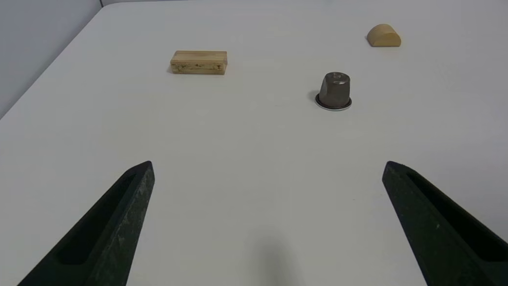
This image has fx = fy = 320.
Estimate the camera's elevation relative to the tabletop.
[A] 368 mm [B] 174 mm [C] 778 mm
[B] 174 mm
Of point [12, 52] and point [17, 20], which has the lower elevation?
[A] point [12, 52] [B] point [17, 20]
[A] point [12, 52]
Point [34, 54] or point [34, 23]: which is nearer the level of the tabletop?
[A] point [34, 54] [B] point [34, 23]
[A] point [34, 54]
